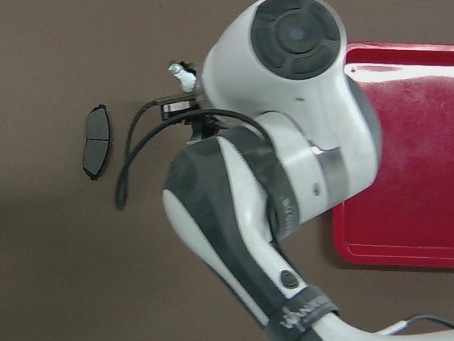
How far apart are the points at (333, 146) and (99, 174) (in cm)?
48.3
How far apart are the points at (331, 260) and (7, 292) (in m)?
0.492
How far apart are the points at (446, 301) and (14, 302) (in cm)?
64.9
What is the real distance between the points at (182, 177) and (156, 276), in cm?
44.8
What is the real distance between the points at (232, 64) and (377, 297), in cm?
57.7
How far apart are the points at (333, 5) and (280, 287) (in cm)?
61.9
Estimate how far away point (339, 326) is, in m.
0.359
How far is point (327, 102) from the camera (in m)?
0.409
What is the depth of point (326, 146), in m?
0.419
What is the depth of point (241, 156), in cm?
42.1
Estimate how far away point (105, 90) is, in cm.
86.4
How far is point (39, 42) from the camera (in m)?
0.876
